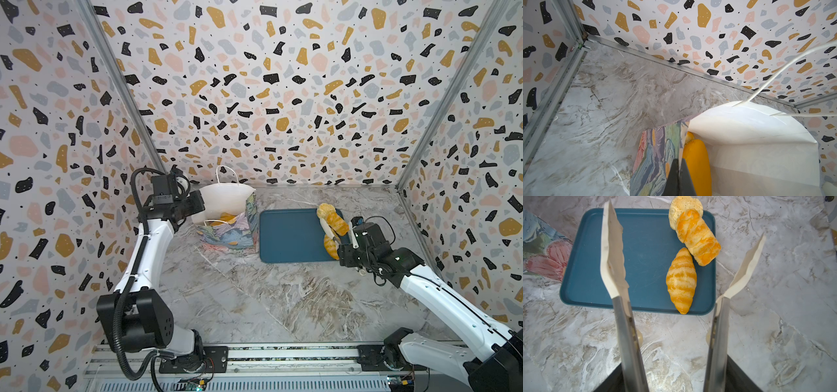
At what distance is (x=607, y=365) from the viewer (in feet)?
0.799

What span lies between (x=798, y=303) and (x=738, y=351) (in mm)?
175

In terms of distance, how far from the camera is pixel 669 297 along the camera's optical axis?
0.265 metres

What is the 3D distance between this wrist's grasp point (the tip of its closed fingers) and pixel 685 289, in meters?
0.144

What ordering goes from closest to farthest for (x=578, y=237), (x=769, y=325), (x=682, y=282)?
(x=682, y=282)
(x=769, y=325)
(x=578, y=237)

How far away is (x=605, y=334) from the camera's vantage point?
258 mm

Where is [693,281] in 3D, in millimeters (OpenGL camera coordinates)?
(32, 22, -228)

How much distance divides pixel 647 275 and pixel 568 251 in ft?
0.754

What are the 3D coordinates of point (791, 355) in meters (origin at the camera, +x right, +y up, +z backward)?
(0.238, -0.124, -0.230)

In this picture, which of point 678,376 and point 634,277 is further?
point 634,277

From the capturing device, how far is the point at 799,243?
0.285 m

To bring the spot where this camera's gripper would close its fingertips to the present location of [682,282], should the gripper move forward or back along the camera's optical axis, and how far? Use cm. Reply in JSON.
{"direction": "forward", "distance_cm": 12.9}

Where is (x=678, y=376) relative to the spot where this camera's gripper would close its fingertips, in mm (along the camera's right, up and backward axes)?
(2, -114, -138)

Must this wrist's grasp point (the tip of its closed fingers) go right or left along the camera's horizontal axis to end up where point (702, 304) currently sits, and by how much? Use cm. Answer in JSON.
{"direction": "right", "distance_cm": 5.8}

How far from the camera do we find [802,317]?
0.246 meters

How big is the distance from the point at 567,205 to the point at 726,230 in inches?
19.63

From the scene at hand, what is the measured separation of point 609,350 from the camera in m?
0.250

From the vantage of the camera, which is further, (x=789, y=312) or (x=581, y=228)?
(x=581, y=228)

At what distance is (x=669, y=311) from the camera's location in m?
0.258

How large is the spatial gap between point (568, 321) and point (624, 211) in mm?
315

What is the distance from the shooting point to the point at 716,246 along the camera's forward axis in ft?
0.769

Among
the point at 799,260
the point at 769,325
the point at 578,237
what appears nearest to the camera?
the point at 769,325

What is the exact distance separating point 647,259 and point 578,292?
0.634ft

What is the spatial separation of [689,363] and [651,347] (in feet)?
0.292

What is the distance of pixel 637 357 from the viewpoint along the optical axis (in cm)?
6.1

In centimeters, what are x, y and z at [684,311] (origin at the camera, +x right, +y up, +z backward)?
(1.4, -3.6, -23.3)

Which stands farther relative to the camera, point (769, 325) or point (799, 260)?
point (799, 260)
